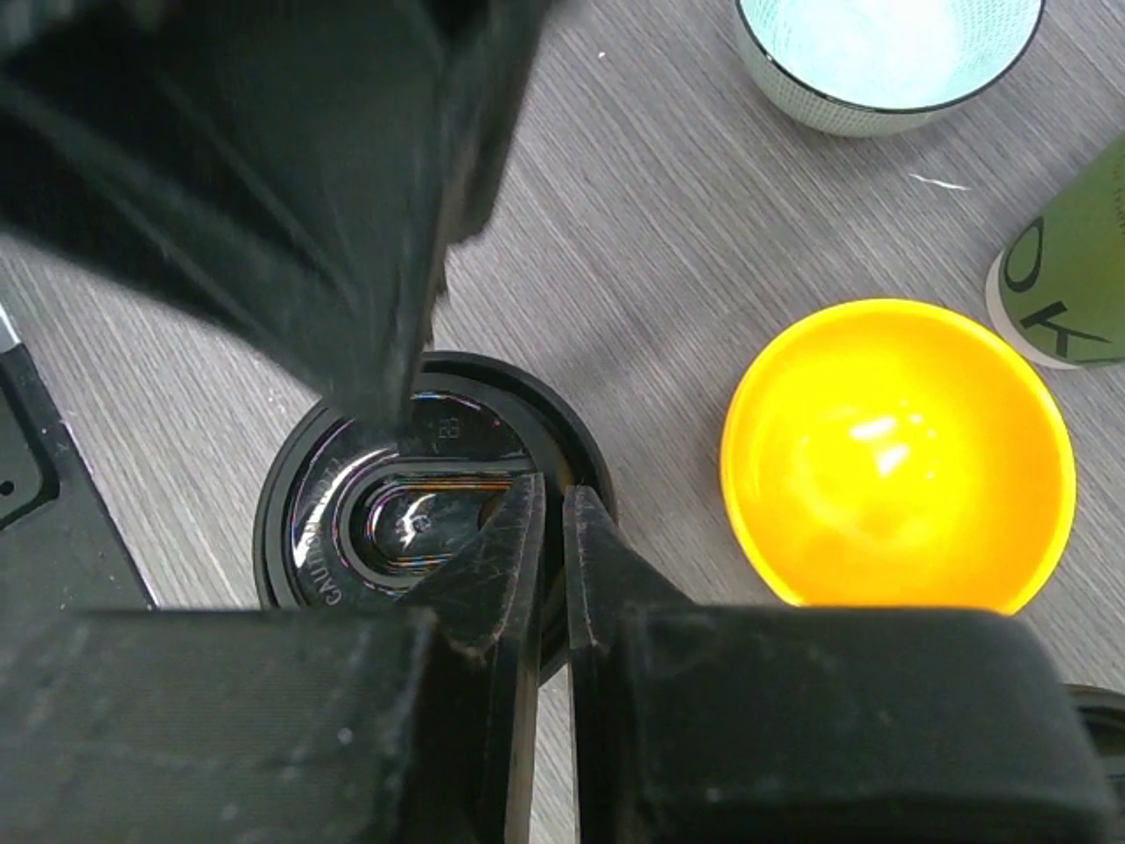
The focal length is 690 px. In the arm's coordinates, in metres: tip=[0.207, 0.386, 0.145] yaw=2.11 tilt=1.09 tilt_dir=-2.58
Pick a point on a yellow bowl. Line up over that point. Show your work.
Yellow bowl: pixel (897, 458)
Where the gripper would land: (552, 504)
Gap right in the picture ≈ 0.121 m
Gap up in the picture ≈ 0.027 m
Picture right, in the arm's axes = (cos(yaw), sin(yaw)) = (cos(2.11), sin(2.11)) = (-0.513, 0.858)
Picture up, in the arm's axes = (-sin(yaw), cos(yaw)) = (-0.858, -0.513)
Move = gap right × picture right + gap up × picture up = 0.121 × (-0.513, 0.858) + 0.027 × (-0.858, -0.513) = (-0.085, 0.090) m
Target = tip + move = (0.207, 0.386) + (-0.085, 0.090) = (0.122, 0.476) m
Length of the move = √((-0.085)² + 0.090²) = 0.124 m
Lined up already (within 0.02 m)? 0.124 ≥ 0.02, so no
